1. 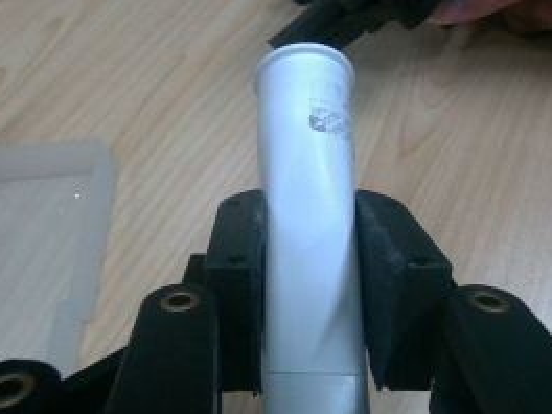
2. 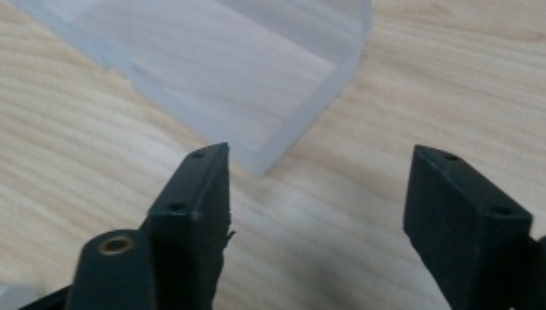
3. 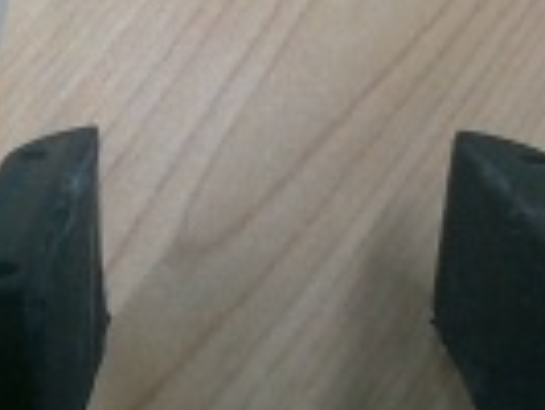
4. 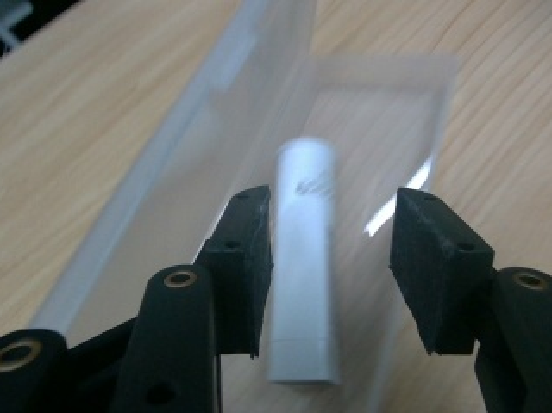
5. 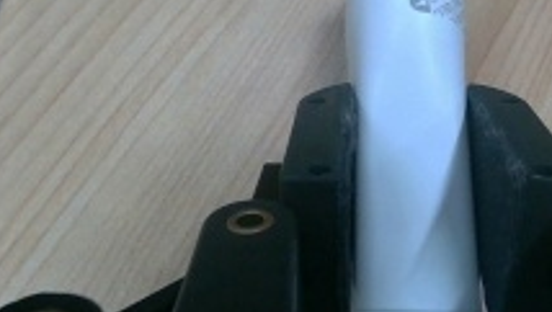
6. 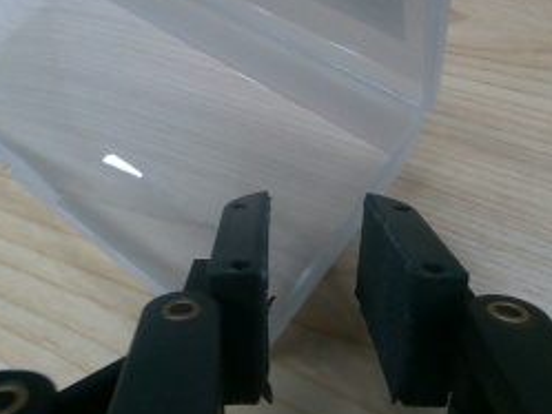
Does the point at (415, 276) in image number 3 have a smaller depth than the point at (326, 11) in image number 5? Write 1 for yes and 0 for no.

1

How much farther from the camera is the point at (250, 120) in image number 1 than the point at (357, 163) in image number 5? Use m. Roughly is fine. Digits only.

0.13

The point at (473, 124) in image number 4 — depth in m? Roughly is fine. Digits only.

0.16

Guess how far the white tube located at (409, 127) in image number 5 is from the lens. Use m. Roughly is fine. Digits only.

0.08

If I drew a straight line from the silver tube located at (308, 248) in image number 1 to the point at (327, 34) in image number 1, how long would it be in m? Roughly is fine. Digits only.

0.14

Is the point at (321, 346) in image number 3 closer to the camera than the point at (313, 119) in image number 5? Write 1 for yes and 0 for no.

0

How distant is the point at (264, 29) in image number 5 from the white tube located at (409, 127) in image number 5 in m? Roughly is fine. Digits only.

0.07

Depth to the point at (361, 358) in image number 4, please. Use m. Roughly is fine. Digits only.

0.13

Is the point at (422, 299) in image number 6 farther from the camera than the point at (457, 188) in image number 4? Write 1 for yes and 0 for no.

0

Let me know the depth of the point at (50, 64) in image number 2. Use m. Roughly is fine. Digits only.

0.19

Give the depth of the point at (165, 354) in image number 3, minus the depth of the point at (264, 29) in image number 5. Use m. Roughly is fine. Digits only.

-0.03

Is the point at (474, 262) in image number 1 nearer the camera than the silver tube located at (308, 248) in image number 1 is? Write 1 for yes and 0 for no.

0

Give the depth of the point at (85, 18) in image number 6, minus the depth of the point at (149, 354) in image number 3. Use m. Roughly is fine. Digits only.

0.05

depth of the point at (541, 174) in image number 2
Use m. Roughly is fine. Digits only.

0.15

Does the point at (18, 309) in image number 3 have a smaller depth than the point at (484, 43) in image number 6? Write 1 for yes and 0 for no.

1

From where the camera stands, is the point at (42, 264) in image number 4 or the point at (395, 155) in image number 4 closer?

point at (395, 155) in image number 4

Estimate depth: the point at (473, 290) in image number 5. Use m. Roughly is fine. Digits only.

0.07

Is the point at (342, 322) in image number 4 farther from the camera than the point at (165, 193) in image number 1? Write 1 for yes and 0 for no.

0

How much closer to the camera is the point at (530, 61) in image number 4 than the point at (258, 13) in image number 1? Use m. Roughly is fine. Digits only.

0.09

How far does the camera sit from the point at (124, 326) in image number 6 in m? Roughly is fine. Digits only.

0.12

